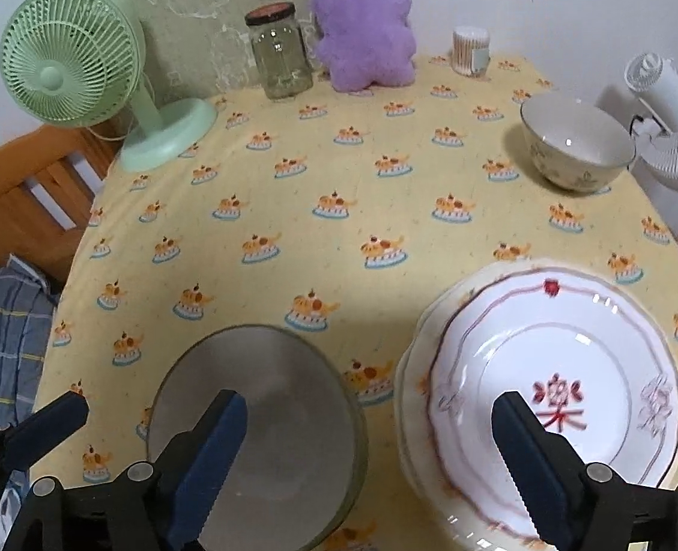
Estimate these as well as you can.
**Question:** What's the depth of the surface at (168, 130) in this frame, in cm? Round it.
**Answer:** approx. 49 cm

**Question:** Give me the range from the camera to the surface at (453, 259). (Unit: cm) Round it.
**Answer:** approx. 30 cm

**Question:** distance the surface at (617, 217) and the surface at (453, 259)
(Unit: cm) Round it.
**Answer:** approx. 20 cm

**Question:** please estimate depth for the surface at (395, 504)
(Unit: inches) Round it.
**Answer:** approx. 8 in

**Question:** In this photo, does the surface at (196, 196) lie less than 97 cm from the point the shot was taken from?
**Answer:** yes

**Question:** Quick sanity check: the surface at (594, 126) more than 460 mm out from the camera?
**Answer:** no

